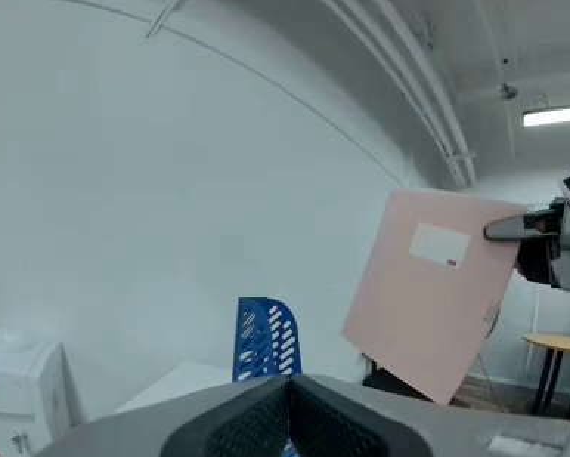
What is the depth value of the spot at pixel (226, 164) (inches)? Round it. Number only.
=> 39
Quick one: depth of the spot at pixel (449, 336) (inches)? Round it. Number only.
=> 11
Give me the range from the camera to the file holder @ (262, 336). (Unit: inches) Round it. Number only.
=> 17
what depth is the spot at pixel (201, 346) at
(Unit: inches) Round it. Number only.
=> 32
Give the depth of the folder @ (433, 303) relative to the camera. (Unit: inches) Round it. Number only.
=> 12
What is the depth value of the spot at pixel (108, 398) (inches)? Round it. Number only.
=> 22
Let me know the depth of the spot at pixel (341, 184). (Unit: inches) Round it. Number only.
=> 60
